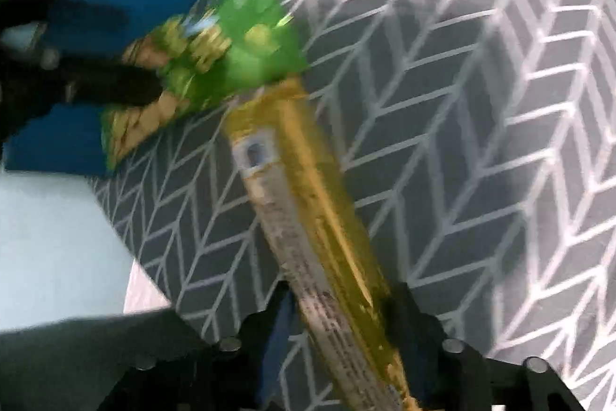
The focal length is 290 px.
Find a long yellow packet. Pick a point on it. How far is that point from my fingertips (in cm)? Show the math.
Where the fingertips would meet: at (344, 298), depth ≈ 12.9 cm
Long yellow packet: at (316, 235), depth ≈ 10.4 cm
Ahead = object depth − fingertip depth = 10.4 − 12.9 = -2.5 cm
Right of the fingertips ≈ -1.0 cm
Down from the fingertips ≈ -3.0 cm
Total distance = √(ahead² + right² + down²) = √((-2.5)² + (-1.0)² + (-3.0)²) = 4.0 cm
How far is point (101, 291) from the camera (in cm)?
69.9
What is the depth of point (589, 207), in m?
0.087
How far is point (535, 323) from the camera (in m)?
0.094
